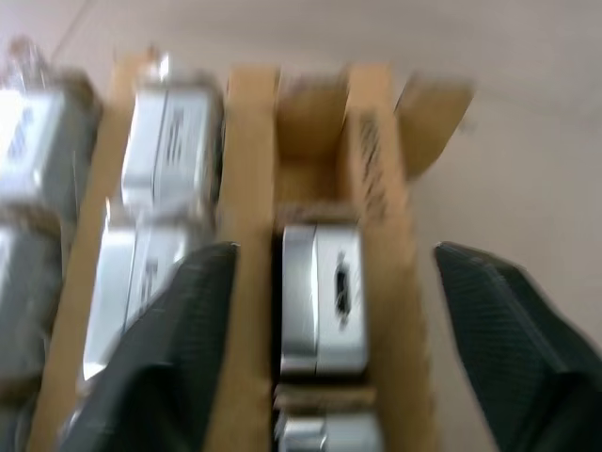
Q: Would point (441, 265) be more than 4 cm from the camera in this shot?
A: Yes.
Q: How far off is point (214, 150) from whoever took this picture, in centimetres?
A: About 11.9 cm.
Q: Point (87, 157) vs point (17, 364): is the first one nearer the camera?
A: No.
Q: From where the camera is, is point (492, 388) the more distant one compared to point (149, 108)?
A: No.
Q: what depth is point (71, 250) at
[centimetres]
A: About 10.5 cm.
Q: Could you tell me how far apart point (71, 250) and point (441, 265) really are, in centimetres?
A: About 10.5 cm.
